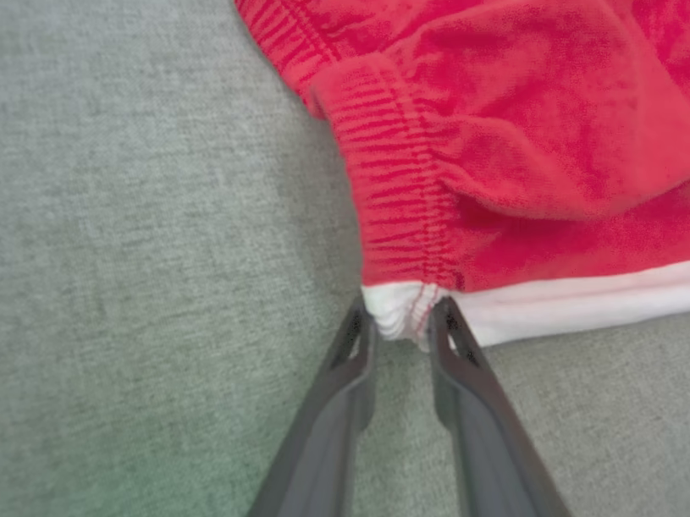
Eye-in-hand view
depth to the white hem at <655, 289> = 5.5 inches.
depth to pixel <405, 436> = 4.2 inches.
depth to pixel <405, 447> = 4.2 inches.
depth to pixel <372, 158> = 3.9 inches.
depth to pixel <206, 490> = 3.6 inches.
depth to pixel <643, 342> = 5.6 inches.
